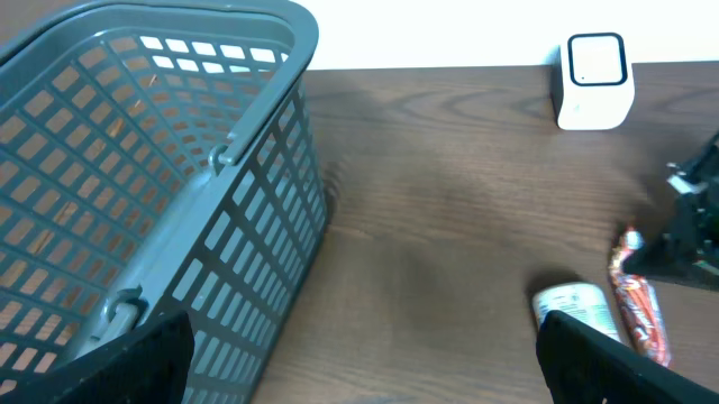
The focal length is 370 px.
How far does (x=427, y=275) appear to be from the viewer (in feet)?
1.479

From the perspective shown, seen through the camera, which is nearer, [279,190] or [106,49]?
[279,190]

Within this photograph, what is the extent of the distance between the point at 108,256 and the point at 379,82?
49.1 cm

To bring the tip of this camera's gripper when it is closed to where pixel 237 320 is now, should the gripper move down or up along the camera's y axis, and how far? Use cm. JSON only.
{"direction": "down", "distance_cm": 6.6}

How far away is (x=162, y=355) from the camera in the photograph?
0.085 metres

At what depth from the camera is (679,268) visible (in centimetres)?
32.2

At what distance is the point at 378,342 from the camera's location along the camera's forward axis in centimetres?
41.7

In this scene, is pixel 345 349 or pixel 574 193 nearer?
pixel 345 349

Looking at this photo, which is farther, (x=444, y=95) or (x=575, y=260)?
(x=444, y=95)

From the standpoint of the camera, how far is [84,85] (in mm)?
391

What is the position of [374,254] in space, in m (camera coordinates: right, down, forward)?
(0.016, 0.068, 0.477)

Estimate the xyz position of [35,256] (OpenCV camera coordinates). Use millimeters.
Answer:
(-337, 56, 372)

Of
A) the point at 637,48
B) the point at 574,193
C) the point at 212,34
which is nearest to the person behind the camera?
the point at 212,34

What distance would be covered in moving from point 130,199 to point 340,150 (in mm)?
298

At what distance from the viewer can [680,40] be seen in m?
0.549

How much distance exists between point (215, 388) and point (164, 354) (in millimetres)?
264

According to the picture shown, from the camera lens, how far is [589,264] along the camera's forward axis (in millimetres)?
428

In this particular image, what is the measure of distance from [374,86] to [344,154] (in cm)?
15.7

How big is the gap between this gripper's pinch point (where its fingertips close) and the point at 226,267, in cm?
19.9

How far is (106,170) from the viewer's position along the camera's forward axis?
0.442 metres

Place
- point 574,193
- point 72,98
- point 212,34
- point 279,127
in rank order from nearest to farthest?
point 279,127
point 212,34
point 72,98
point 574,193

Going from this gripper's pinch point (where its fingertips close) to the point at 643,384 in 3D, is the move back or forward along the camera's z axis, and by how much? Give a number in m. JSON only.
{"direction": "back", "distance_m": 0.032}

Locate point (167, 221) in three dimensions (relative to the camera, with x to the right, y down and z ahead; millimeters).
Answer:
(-282, 28, 527)

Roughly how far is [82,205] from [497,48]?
2.082 ft

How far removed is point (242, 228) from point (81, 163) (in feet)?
0.862

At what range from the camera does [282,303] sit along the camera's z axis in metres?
0.398

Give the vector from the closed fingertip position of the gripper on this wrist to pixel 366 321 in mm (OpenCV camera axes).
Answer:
(6, 108, 337)
